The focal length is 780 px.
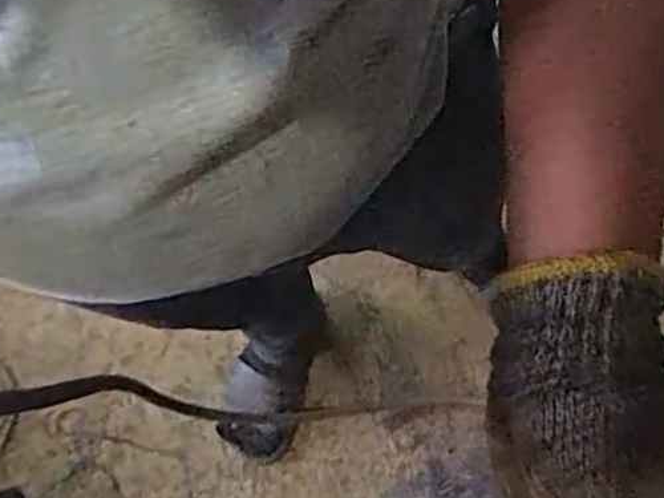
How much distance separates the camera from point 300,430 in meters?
1.203

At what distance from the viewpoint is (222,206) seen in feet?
0.942

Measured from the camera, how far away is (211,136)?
25.3 cm

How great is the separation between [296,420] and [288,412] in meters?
0.029

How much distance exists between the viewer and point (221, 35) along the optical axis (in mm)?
240

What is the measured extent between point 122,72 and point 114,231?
6.3 centimetres

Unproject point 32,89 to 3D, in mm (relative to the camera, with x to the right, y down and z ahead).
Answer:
(-80, -45, 237)

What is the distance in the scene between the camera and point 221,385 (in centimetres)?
121.8

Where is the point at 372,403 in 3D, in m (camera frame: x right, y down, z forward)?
(0.070, 0.223, 1.178)

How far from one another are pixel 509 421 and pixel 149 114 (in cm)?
15.2

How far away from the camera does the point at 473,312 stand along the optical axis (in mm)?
1169

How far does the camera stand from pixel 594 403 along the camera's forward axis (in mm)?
232

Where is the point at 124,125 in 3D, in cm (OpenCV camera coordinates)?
(-5.8, -3.7, 24.6)

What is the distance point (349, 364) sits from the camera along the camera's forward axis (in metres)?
1.193

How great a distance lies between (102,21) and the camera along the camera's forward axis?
0.761 feet
